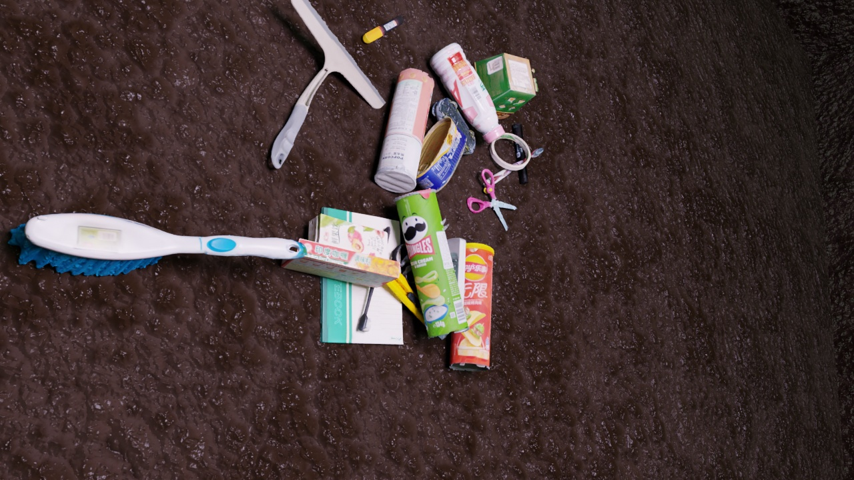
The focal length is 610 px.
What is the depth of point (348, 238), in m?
0.905
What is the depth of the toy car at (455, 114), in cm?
116.9
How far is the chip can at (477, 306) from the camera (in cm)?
107.0
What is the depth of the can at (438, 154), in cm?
109.6
